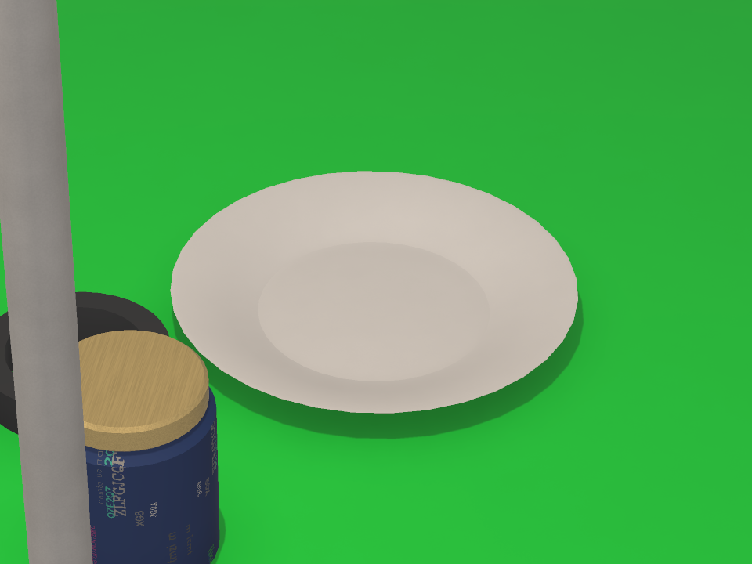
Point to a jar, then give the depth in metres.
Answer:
(149, 450), 1.224 metres

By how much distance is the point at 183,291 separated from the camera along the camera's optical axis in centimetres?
145.4

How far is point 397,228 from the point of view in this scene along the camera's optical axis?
1.528 metres

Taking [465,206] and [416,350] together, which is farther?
[465,206]

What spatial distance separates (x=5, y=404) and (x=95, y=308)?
0.289 ft

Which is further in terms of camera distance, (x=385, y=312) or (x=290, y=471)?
(x=385, y=312)

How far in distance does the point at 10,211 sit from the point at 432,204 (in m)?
0.551

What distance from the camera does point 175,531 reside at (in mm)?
1254

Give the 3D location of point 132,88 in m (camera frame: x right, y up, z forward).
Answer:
(-0.157, 0.125, 1.663)

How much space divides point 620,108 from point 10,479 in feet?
1.671

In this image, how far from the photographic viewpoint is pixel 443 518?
52.42 inches

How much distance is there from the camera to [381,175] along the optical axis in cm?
154.9

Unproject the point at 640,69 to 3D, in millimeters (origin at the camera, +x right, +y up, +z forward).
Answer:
(174, 140, 1693)

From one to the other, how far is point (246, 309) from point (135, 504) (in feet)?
0.818

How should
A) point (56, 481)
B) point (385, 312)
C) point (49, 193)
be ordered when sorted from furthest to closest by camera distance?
1. point (385, 312)
2. point (56, 481)
3. point (49, 193)

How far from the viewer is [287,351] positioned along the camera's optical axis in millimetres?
1436

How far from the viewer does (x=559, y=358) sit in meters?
1.442

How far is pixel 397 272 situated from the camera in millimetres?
1499
